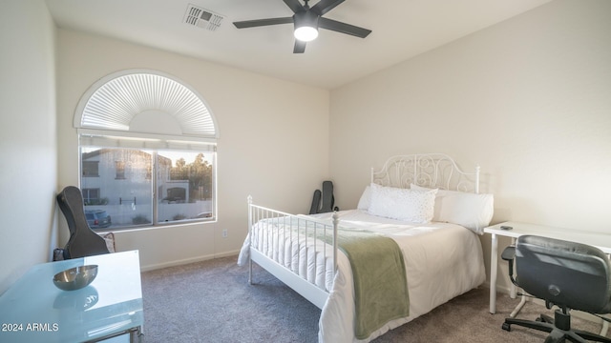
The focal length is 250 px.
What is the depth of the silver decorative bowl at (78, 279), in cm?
130.8
